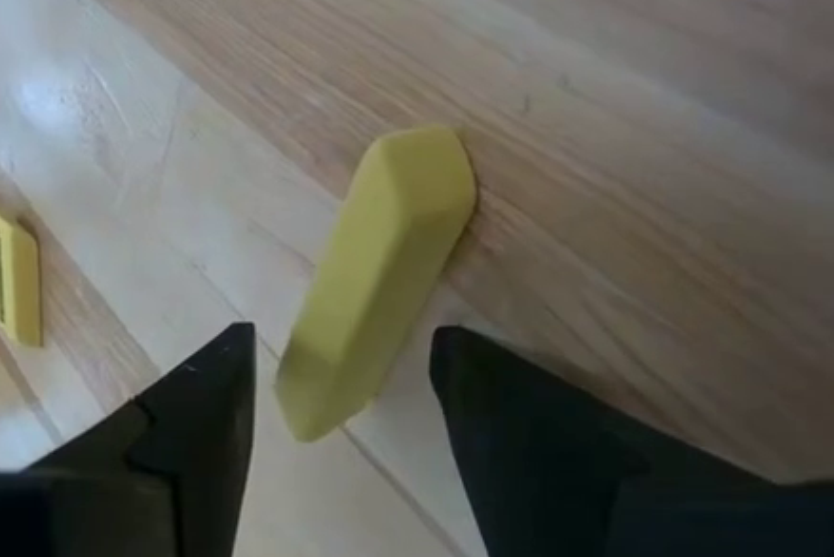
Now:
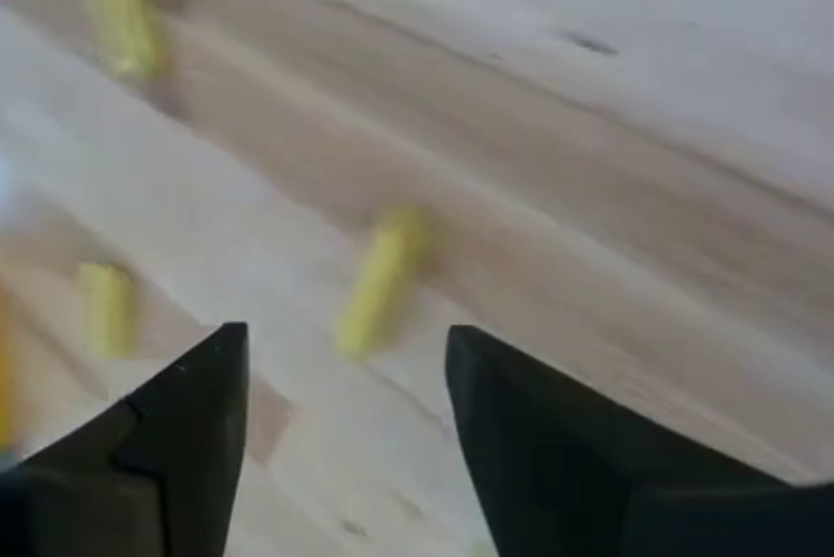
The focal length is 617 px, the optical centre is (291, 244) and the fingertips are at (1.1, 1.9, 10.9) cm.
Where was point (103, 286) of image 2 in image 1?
[7, 244]
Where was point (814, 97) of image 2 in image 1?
out of view
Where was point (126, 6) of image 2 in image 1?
out of view
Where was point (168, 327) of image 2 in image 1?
[78, 304]
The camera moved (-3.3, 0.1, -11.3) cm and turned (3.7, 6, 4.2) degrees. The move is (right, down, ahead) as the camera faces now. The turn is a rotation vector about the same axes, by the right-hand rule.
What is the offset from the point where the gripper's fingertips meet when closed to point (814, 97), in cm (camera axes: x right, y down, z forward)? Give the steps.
Same point in image 1: out of view, so can't triangulate
Depth by eye: about 14.7 cm
Right of the camera = (x - centre x) * depth / focal length = (814 - 291) * 14.7 / 617 = 12.5 cm
Down from the camera = (y - centre y) * depth / focal length = (97 - 244) * 14.7 / 617 = -3.5 cm
Offset = (right, down, depth) - fingertips = (12.5, -3.5, 14.7) - (1.1, 1.9, 10.9) = (11.4, -5.4, 3.8) cm
Between the fingers? no
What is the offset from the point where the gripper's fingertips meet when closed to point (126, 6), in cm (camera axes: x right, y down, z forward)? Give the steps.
Same point in image 1: out of view, so can't triangulate
Depth by eye: about 27.8 cm
Right of the camera = (x - centre x) * depth / focal length = (126 - 291) * 27.8 / 617 = -7.4 cm
Down from the camera = (y - centre y) * depth / focal length = (6 - 244) * 27.8 / 617 = -10.7 cm
Offset = (right, down, depth) - fingertips = (-7.4, -10.7, 27.8) - (1.1, 1.9, 10.9) = (-8.5, -12.6, 16.9) cm
Between the fingers? no
